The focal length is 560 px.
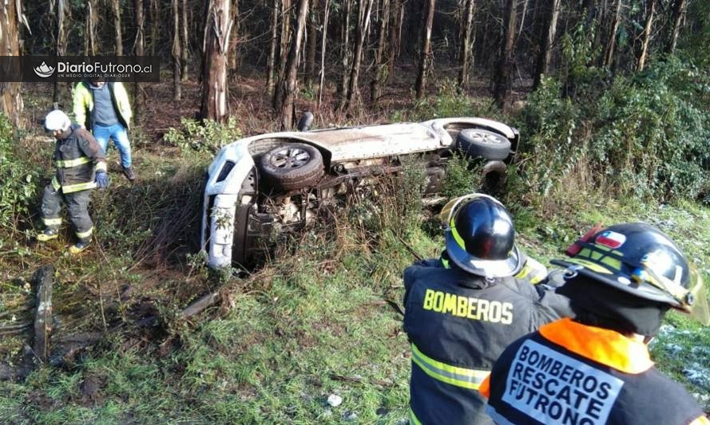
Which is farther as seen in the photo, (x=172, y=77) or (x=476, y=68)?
(x=476, y=68)

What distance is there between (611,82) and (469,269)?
9.14 meters

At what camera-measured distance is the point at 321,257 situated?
527 centimetres

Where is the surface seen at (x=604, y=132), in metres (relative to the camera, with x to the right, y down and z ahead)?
(3.72, -1.19, 8.28)

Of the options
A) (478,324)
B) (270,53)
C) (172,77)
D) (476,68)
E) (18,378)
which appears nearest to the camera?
(478,324)

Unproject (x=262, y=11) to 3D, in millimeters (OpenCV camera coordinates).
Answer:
(-3085, -6702, 18518)

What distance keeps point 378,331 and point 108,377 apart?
2.01 metres

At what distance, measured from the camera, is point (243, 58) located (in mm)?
18753

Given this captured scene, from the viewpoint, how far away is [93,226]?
569 cm

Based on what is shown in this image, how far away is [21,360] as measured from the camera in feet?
13.5

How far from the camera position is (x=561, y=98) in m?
8.85

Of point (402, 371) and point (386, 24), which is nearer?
point (402, 371)

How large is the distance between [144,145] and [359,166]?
4.08 m

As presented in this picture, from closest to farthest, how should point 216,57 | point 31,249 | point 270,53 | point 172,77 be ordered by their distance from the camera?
point 31,249 → point 216,57 → point 270,53 → point 172,77

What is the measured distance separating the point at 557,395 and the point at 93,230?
540cm

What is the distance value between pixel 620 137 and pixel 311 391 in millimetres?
6699

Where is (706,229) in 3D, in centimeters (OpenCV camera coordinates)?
(479, 23, 758)

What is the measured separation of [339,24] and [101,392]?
52.5ft

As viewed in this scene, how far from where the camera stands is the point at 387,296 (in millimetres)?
5105

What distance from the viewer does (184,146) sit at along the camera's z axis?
782 centimetres

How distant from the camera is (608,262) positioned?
133 centimetres

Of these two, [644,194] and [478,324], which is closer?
[478,324]

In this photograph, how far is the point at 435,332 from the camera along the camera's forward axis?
1.95 metres
